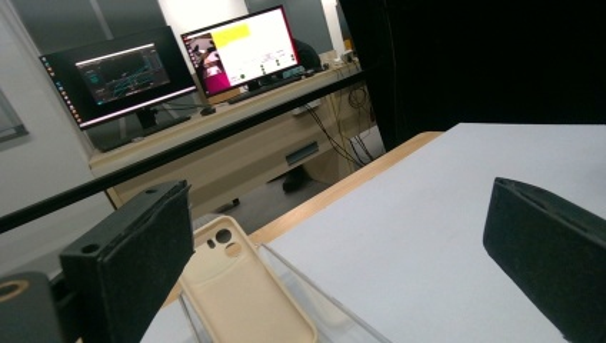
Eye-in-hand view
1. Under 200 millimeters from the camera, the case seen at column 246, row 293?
no
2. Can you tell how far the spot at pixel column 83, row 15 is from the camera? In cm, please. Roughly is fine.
174 centimeters
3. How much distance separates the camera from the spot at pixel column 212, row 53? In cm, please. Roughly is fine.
172 centimeters
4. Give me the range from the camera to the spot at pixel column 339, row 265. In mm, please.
385 millimeters
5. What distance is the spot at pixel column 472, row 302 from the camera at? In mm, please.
280 millimeters
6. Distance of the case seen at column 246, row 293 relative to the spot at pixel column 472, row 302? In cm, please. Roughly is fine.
21 centimeters
